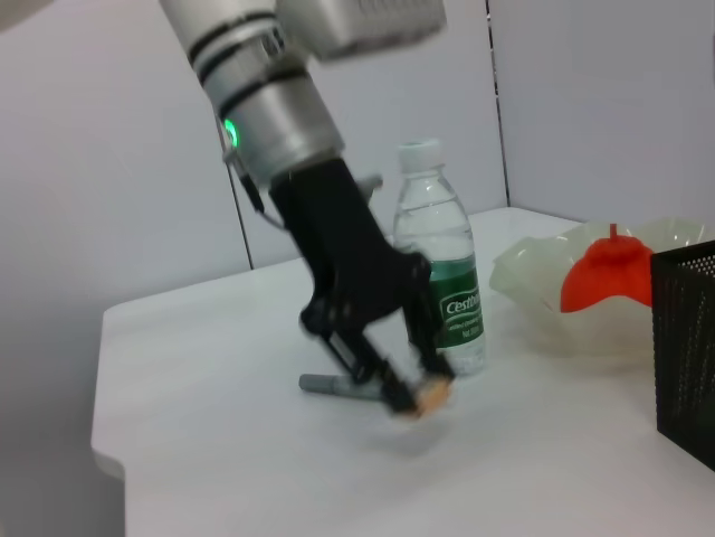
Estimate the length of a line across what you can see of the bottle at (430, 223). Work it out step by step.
True span ~ 17.3 cm
Opposite edges: (417, 142), (456, 373)
Span in the image = sqrt((456 - 417)**2 + (373 - 142)**2) = 234 px
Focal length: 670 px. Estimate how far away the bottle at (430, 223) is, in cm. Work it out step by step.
Depth = focal length * true span / span in the image = 670 * 17.3 / 234 = 49.5 cm
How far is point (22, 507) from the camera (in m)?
0.915
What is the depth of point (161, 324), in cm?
76.0
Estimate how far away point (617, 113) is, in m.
0.755
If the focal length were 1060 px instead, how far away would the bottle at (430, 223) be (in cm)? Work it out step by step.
Depth = focal length * true span / span in the image = 1060 * 17.3 / 234 = 78.4 cm
